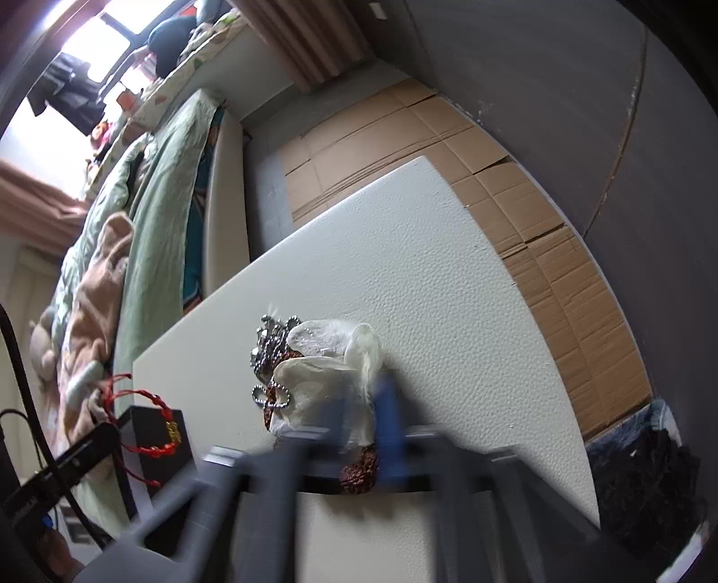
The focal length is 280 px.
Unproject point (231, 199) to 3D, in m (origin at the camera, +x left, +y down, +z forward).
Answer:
(0.423, -0.352, 0.774)

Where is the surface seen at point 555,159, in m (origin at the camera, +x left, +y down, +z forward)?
(-0.413, -0.319, 0.422)

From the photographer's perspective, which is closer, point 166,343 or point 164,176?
point 166,343

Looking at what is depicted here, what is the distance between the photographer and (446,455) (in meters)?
0.066

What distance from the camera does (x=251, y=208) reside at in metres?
0.991

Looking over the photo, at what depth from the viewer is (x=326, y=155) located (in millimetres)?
898

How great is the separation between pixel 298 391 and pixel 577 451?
147 millimetres

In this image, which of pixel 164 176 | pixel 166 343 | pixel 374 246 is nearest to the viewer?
pixel 374 246

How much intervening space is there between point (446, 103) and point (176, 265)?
965 mm

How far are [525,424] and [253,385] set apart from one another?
17.4cm

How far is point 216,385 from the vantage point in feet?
0.663

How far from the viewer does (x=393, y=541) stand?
11.4 cm

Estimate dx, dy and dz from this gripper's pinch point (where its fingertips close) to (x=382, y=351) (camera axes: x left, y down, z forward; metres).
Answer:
(-0.010, -0.013, 0.021)

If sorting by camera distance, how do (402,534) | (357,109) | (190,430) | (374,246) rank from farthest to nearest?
(357,109)
(190,430)
(374,246)
(402,534)

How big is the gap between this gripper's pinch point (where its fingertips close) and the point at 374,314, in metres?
0.045

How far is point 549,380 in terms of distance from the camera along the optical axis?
10.7 centimetres

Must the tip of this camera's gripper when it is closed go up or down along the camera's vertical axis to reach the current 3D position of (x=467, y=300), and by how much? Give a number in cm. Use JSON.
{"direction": "up", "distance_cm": 4.1}

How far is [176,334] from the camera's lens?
248 millimetres

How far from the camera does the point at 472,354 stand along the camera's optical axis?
0.421 ft

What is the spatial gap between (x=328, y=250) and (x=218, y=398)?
149 millimetres

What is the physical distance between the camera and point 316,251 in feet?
0.624

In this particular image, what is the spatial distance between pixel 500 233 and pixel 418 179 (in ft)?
1.614

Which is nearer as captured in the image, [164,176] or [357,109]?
[164,176]

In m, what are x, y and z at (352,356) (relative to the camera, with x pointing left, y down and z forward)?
(0.005, 0.022, 0.128)

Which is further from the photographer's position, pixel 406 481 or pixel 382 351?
pixel 382 351

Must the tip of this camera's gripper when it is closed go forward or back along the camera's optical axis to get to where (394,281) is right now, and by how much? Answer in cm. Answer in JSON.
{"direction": "forward", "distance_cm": 2.8}
